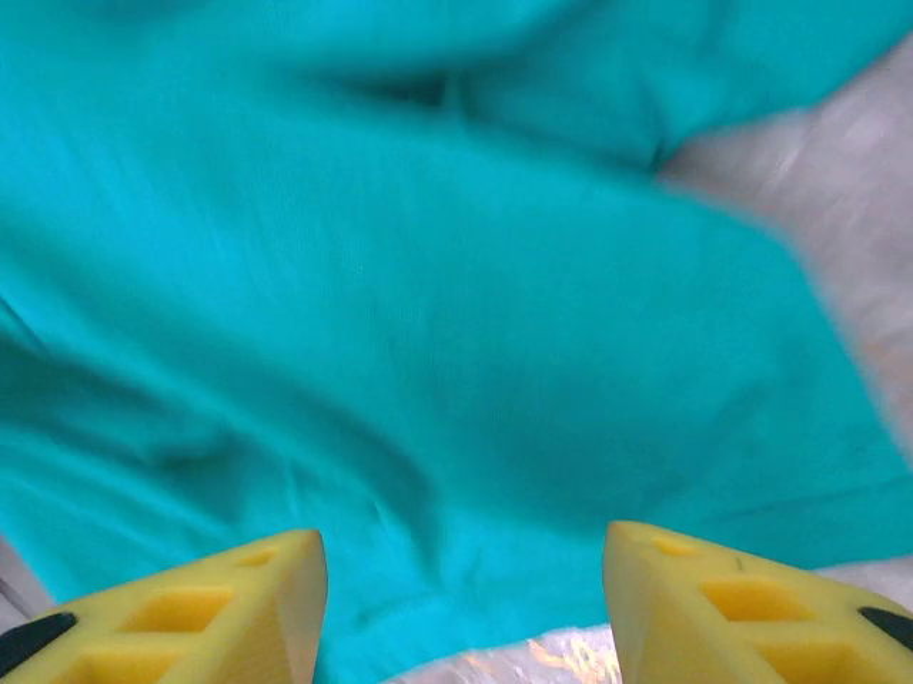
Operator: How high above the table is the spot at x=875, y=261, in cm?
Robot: 0.0 centimeters.
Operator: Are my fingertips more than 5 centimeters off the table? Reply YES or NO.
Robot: YES.
